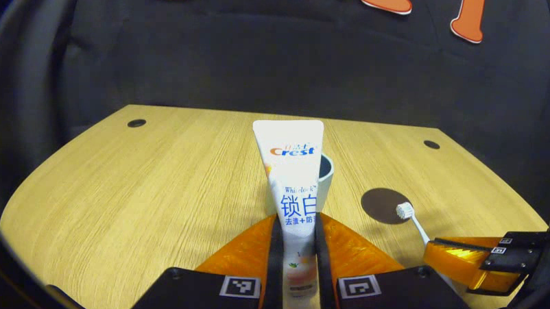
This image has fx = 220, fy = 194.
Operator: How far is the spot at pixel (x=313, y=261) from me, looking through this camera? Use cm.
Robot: approximately 12.4 cm
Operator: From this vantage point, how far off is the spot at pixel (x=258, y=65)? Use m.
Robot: approximately 0.546 m
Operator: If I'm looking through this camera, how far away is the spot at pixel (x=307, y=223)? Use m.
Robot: approximately 0.123 m
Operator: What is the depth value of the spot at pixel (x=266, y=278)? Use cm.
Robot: approximately 8.1 cm
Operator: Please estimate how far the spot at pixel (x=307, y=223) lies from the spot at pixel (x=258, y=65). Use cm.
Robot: approximately 53.3 cm
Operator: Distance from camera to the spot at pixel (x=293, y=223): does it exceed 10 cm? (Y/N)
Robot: Y
